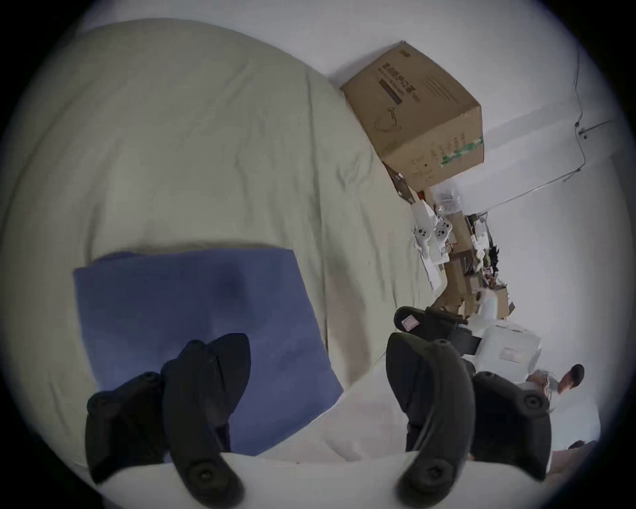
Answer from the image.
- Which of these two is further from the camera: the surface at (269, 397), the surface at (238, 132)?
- The surface at (238, 132).
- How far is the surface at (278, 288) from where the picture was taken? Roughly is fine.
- 20 centimeters.
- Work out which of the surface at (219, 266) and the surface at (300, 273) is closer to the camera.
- The surface at (219, 266).
